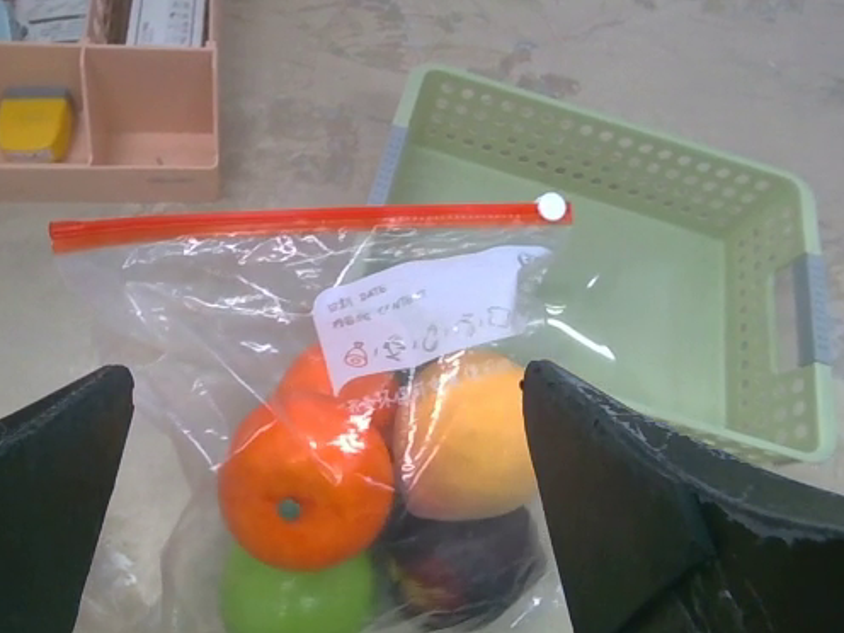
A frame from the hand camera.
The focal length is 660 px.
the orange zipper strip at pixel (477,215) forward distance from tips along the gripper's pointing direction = 169 millimetres
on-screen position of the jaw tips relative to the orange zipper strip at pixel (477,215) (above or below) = below
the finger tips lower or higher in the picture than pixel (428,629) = higher
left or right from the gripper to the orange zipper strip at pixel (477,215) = right
